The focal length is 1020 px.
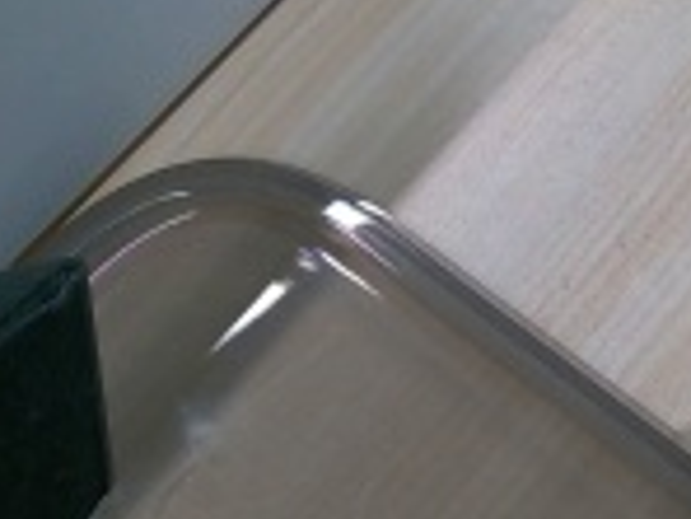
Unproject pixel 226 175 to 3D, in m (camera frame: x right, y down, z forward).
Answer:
(-0.019, -0.014, 0.176)

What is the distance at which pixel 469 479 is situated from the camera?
0.150 metres

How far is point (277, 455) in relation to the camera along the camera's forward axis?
6.19 inches

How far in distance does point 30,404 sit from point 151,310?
0.090 m

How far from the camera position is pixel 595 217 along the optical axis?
0.162 meters

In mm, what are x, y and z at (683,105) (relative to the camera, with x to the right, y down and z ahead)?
(58, -26, 166)

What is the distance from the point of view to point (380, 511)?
0.495ft

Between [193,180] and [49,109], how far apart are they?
27 mm

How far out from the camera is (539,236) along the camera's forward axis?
0.163 m

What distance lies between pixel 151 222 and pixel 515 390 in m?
0.066

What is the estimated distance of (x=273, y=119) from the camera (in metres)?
0.181

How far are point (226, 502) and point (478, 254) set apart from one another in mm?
54

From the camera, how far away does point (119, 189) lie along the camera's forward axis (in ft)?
0.582

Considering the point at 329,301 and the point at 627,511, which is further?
the point at 329,301

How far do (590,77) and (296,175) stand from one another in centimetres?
5.3

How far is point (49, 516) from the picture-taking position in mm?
83

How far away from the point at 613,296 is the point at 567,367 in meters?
0.014

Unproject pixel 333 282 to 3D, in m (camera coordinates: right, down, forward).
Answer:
(-0.001, 0.004, 0.166)

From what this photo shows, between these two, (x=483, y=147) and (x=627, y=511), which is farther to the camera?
(x=483, y=147)

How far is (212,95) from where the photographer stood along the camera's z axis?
18.5 centimetres
